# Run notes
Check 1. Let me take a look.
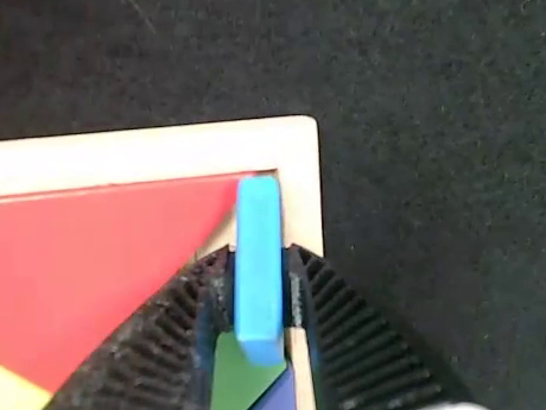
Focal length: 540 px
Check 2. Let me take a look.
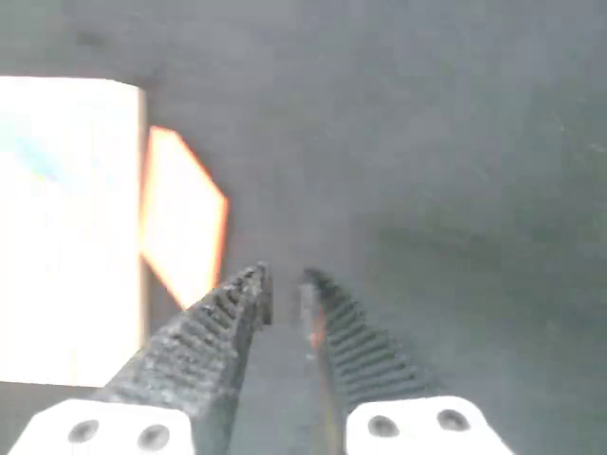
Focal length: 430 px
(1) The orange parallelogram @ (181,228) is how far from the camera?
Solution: around 7.0 inches
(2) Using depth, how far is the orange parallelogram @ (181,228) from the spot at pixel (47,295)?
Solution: around 2.5 inches
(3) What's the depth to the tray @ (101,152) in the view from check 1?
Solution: around 4.9 inches
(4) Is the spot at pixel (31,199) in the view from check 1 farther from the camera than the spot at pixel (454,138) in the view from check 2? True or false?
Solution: false
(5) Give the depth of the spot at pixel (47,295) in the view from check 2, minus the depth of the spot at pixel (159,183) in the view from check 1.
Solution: 2.1 inches
